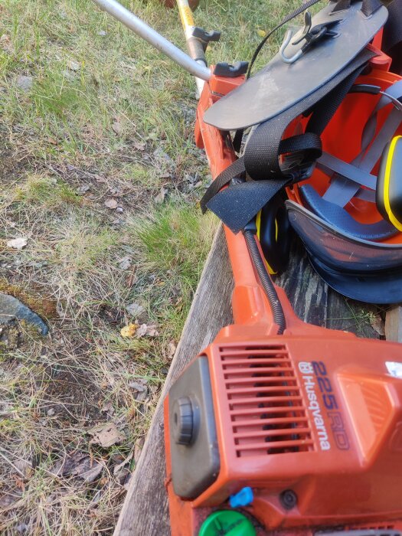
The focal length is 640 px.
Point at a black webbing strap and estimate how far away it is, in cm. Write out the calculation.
Position in the image: (272, 147)
Endpoints: (219, 216), (370, 50)
Apparent size = sqrt((370 - 219)^2 + (216 - 50)^2) = 224 px
Actual size: about 31.7 cm
Depth = focal length * actual size / apparent size = 640 * 31.7 / 224 = 90.6 cm
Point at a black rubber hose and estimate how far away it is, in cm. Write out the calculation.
Position in the image: (266, 281)
Endpoints: (246, 230), (283, 331)
Apparent size = sqrt((283 - 246)^2 + (331 - 230)^2) = 108 px
Actual size: about 13.9 cm
Depth = focal length * actual size / apparent size = 640 * 13.9 / 108 = 82.4 cm
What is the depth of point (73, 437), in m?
0.921
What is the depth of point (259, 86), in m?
0.988
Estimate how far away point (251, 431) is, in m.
0.654
